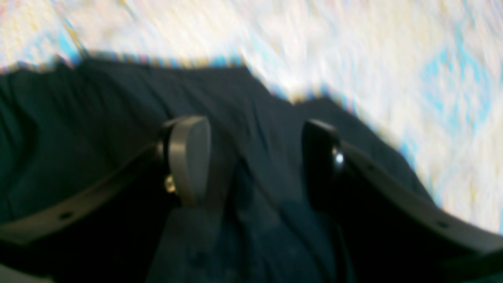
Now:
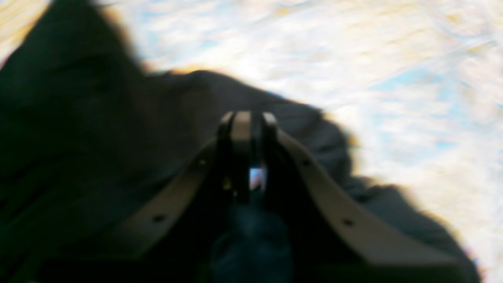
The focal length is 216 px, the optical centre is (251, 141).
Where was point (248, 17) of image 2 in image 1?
[109, 33]
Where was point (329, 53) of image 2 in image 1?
[178, 40]
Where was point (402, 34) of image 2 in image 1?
[234, 10]
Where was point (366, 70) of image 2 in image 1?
[211, 44]
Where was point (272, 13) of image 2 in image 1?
[127, 25]
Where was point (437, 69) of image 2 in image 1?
[269, 27]
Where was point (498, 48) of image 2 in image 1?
out of view
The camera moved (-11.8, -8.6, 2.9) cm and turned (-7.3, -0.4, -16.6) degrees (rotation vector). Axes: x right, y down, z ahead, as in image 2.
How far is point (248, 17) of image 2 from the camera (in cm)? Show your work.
Same point in image 1: (109, 33)
Lens distortion: small
With the camera's turn undone = (109, 33) rotated by (7.3, 0.4, 16.6) degrees = (143, -44)
Disparity in x = 143 - 248 = -105 px
Pixels from centre = 143 - 251 = -108 px
Depth = (focal length × move right - pixels from centre × move ahead) / disparity = (216 × (-11.8) - (-108) × 2.9) / (-105) = (-2548.8 - (-313.2)) / (-105) = -2235.6 / (-105) = 21.3 cm
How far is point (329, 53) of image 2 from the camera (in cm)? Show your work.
Same point in image 1: (178, 40)
Lens distortion: small
With the camera's turn undone = (178, 40) rotated by (7.3, 0.4, 16.6) degrees = (212, -14)
Disparity in x = 212 - 329 = -117 px
Pixels from centre = 212 - 251 = -39 px
Depth = (focal length × move right - pixels from centre × move ahead) / disparity = (216 × (-11.8) - (-39) × 2.9) / (-117) = (-2548.8 - (-113.1)) / (-117) = -2435.7 / (-117) = 20.8 cm
